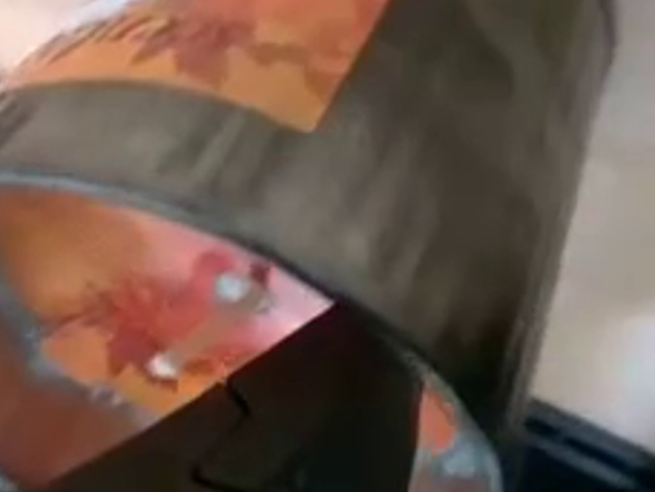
What depth does the camera see the surface at (196, 372) at? No need to be exact. Spell it out.
One hundred forty-two millimetres
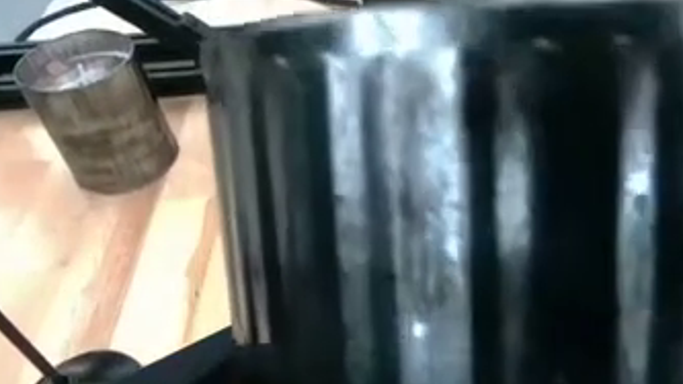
What depth does the camera see the surface at (634, 5) at? No need to be exact. Spell it out.
Forty-three millimetres
